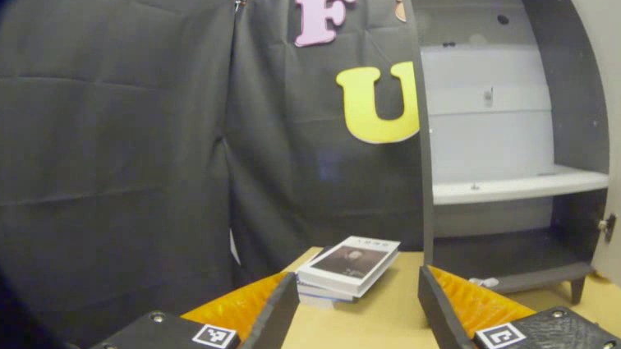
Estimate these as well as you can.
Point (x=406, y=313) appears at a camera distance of 544 mm.
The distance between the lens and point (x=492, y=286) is 369 mm.
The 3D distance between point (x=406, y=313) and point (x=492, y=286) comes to 255 mm.
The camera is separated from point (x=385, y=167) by 917 mm.
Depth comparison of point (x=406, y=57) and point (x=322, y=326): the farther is point (x=406, y=57).
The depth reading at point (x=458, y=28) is 584 mm.
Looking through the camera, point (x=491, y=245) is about 533 mm away.
